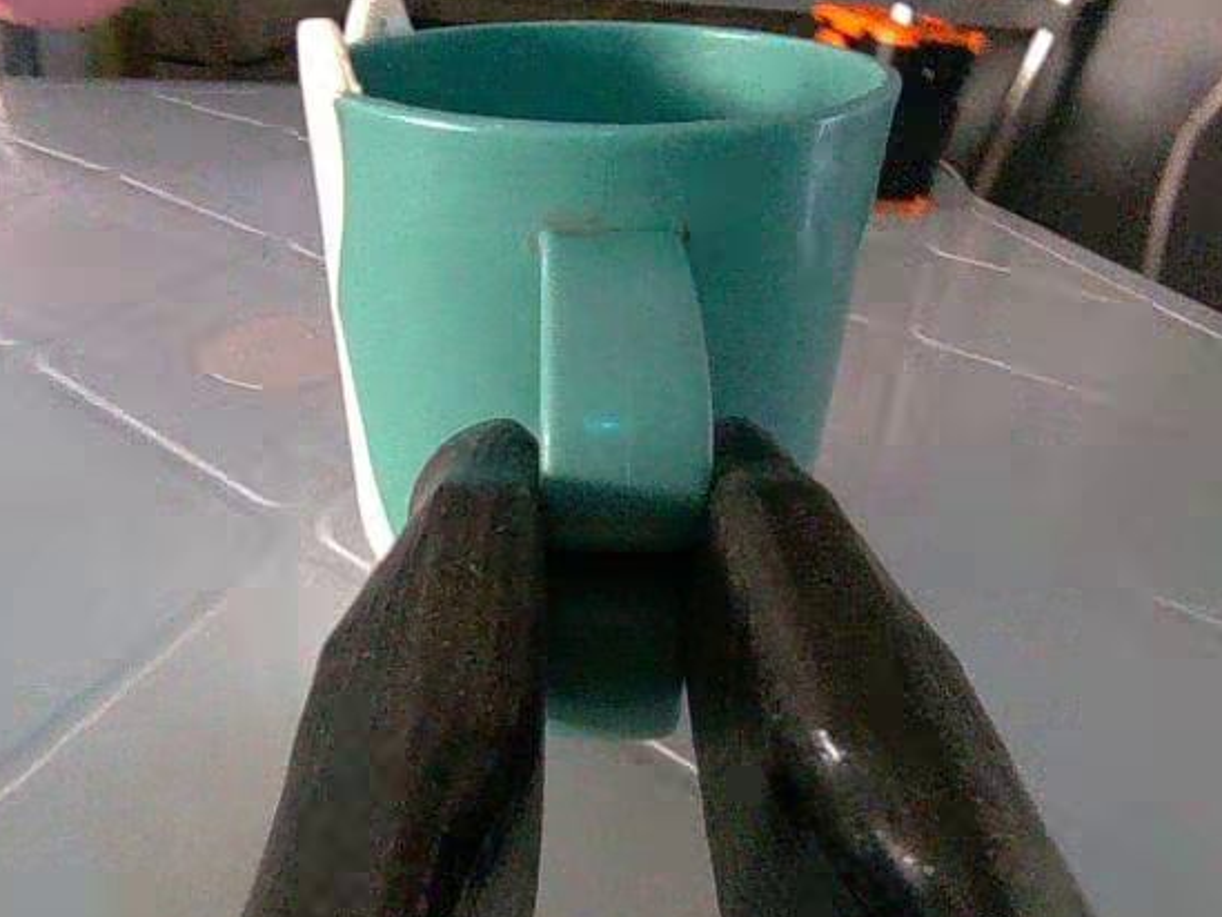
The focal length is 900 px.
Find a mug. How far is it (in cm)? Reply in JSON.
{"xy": [593, 225], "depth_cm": 9.8}
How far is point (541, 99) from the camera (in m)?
0.180
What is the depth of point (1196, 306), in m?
0.387
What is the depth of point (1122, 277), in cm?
41.1
